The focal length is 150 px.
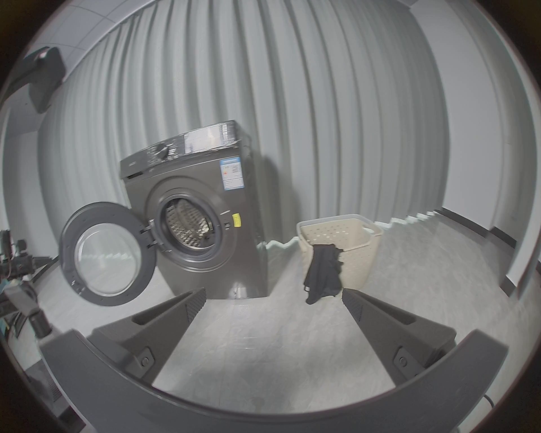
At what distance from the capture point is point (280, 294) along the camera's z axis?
76.3 centimetres

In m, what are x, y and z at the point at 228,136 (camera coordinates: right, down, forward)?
(-0.147, -0.267, 0.446)

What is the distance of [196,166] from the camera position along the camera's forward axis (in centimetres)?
48.4

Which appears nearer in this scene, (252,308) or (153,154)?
(153,154)

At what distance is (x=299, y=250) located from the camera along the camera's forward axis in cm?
113.4

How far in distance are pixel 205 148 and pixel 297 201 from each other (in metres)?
0.850

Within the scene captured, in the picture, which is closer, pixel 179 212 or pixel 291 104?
pixel 179 212

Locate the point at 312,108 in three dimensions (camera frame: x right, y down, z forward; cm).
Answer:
(28.7, -76.0, 87.1)

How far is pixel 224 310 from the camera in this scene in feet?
2.267

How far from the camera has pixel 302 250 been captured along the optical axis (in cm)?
66.2

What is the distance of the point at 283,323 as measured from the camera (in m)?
0.595

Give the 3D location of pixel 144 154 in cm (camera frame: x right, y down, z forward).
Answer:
(-52.5, -25.3, 45.5)

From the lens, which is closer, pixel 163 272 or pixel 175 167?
pixel 175 167

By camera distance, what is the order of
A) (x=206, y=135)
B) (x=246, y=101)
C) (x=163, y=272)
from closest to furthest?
(x=206, y=135) < (x=163, y=272) < (x=246, y=101)

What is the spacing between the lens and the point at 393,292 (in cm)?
60.1

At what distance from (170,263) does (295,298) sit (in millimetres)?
693

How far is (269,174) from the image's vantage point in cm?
105.9

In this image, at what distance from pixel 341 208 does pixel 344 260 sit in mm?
703

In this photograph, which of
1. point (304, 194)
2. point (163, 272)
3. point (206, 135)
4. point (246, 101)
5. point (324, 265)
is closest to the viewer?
point (206, 135)

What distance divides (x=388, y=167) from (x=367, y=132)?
0.363 m

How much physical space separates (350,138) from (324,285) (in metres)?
1.036

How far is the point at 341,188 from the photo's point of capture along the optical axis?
1.117 m

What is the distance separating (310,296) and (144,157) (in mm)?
916
